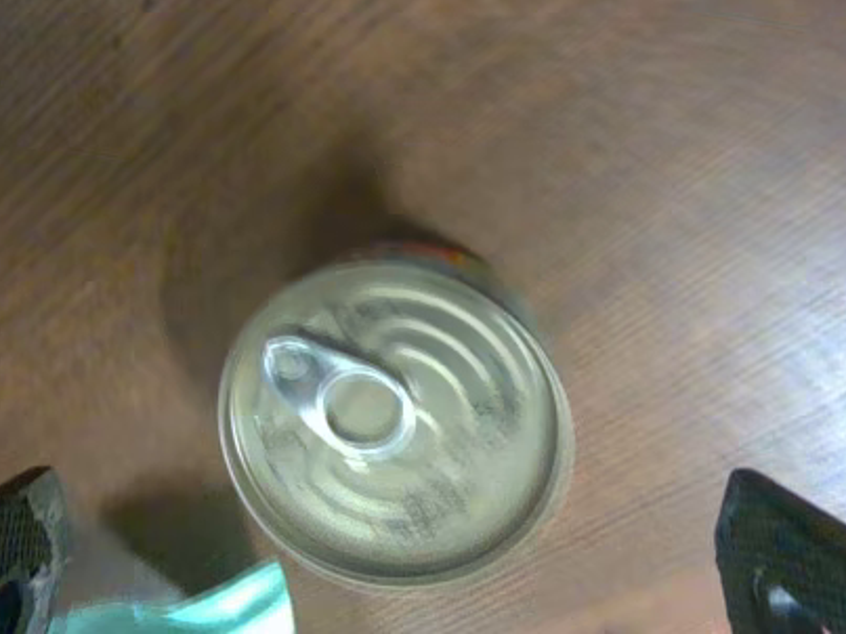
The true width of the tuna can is 8 cm.
